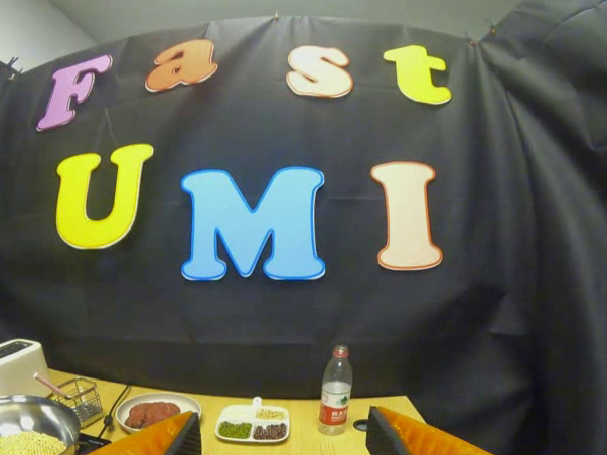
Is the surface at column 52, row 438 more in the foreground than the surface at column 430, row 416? yes
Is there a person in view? No, nobody is visible.
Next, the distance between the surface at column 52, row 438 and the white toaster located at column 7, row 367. around 271 millimetres
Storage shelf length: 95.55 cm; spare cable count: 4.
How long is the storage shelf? The storage shelf is 95.55 cm long.
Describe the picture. Colorful letters spelling "Fast UMI" hang on a black cloth behind a wooden table holding a bottle, a divided white dish of beans or grains, a plate, a metal bowl and a white appliance, with orange gripper fingers at the bottom edge.
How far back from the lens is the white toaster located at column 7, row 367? around 420 millimetres
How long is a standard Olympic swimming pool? A standard Olympic swimming pool is 50 metres long.
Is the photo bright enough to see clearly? Yes, the scene is well lit and the main objects are easy to make out.
